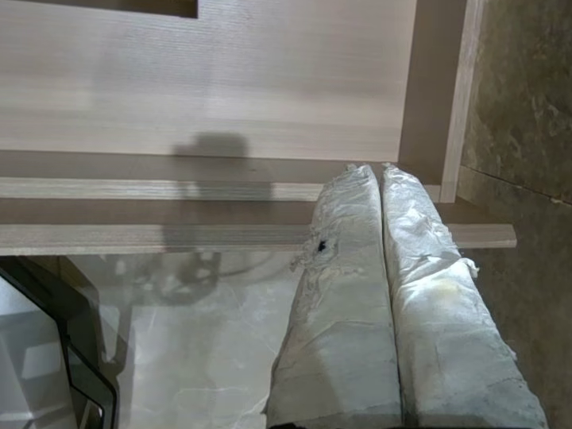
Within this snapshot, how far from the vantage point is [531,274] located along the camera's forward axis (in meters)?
0.548

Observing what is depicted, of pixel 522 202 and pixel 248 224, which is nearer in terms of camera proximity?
pixel 248 224

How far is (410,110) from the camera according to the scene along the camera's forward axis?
592 millimetres

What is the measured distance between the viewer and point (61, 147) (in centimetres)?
54.0

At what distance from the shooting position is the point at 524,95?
0.565 metres

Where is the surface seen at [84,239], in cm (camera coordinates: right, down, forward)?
(-14.7, 1.8, 39.0)

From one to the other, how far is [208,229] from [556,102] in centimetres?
37.7

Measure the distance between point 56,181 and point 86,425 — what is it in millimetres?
371

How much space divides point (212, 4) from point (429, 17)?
229 mm

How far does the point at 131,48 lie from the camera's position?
0.516 m

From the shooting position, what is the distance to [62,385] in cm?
64.5

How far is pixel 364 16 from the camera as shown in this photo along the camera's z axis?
55.8 centimetres

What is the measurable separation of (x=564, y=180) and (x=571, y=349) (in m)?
0.169

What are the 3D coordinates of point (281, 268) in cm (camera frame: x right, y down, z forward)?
(-0.6, 9.6, 92.1)

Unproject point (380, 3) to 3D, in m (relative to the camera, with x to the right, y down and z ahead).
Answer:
(0.105, -0.233, 0.558)

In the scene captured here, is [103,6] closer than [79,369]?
Yes

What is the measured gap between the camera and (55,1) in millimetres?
493

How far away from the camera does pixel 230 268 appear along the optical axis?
90.3 centimetres

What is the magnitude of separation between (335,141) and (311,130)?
3.3cm

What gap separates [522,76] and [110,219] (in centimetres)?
46.7
